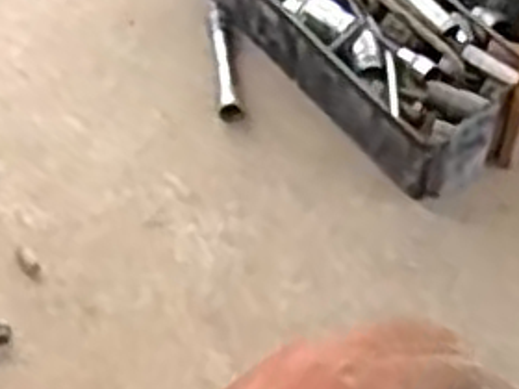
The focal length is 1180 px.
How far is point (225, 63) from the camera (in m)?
1.026
